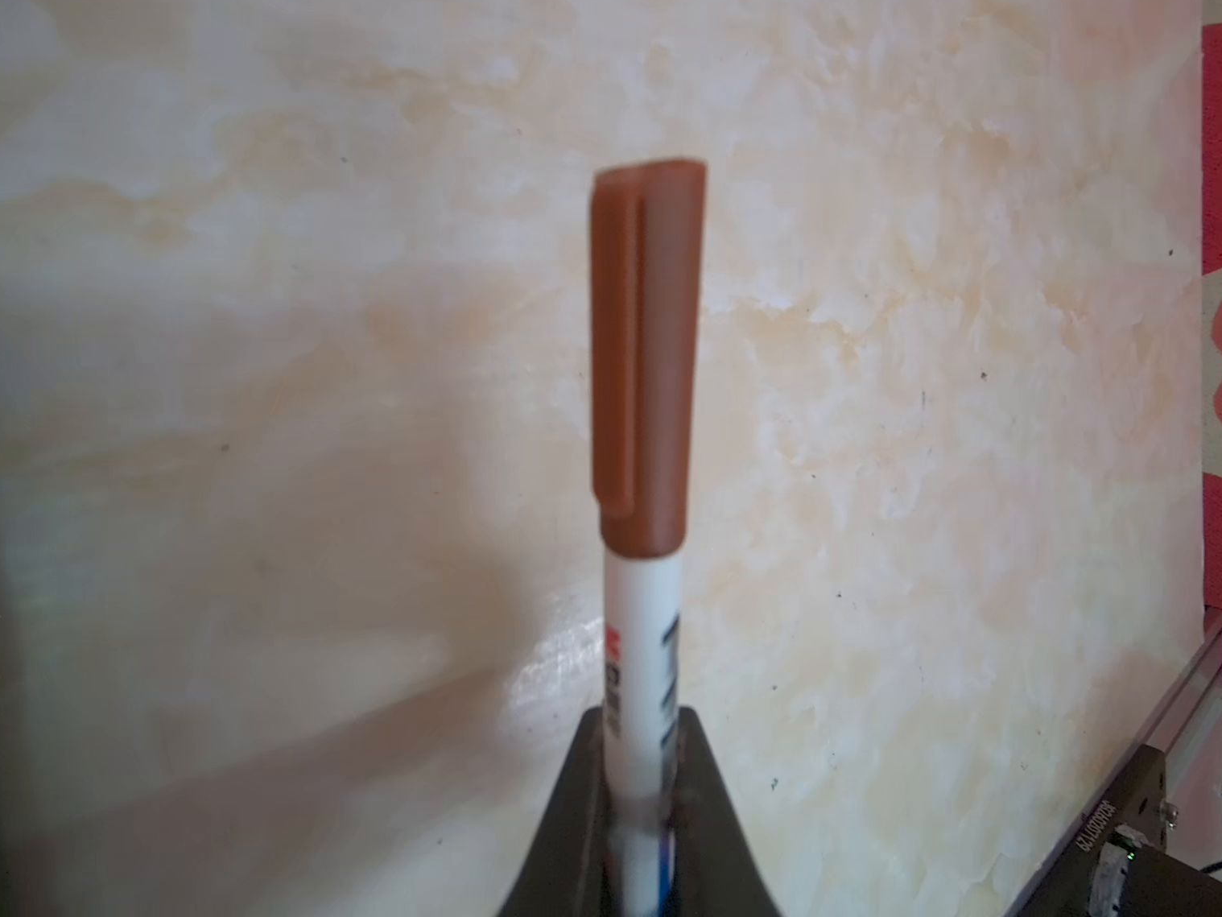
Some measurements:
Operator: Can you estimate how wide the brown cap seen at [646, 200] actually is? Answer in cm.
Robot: 1.1 centimeters
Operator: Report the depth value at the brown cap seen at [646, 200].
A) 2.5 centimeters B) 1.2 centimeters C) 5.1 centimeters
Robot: C) 5.1 centimeters
